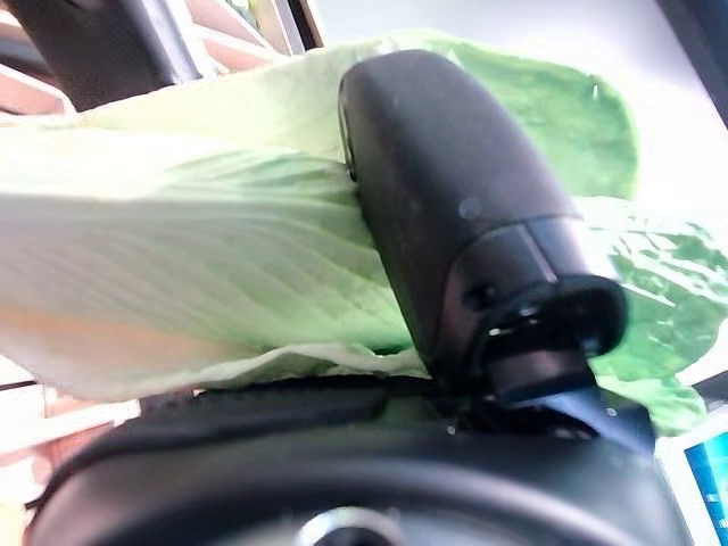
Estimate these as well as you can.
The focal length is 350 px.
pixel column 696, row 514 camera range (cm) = 99.2
